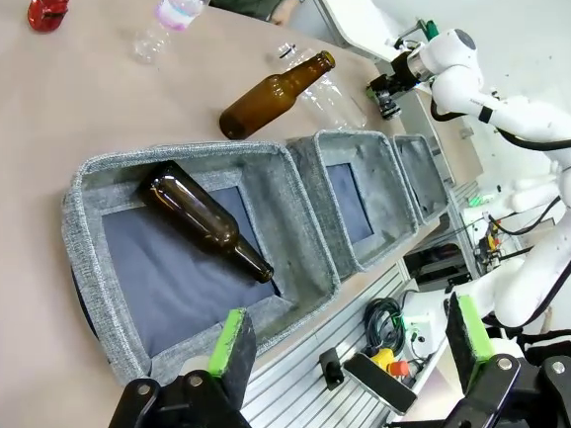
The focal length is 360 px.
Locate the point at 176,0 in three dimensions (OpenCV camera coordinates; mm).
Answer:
(-131, -256, 363)

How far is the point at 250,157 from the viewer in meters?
0.47

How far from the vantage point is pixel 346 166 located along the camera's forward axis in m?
0.74

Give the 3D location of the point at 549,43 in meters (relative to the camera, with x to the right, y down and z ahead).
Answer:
(2.365, -1.529, 2.314)

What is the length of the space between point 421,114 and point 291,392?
1618mm

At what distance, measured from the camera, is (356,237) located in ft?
2.23

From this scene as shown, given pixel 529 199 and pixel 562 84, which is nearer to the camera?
pixel 529 199

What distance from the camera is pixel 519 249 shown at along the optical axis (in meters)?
2.10

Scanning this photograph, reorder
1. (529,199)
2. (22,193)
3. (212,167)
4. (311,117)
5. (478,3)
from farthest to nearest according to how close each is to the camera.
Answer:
(478,3) > (529,199) > (311,117) > (212,167) > (22,193)

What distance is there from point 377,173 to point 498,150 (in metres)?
2.81

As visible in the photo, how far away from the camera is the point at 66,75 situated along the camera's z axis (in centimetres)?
35.2

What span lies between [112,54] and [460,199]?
2053 millimetres

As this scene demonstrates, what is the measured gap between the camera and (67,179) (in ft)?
1.08

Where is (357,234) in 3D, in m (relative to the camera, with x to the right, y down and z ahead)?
(0.140, 0.040, 0.689)

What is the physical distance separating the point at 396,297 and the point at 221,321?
0.75 metres

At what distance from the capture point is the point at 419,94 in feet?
5.92

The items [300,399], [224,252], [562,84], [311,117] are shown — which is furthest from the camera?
[562,84]

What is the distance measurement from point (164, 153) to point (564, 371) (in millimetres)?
346

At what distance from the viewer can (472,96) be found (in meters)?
0.71

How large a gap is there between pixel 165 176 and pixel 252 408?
42.6cm

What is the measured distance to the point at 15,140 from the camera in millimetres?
291

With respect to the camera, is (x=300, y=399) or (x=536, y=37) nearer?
(x=300, y=399)

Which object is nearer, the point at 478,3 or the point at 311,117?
the point at 311,117
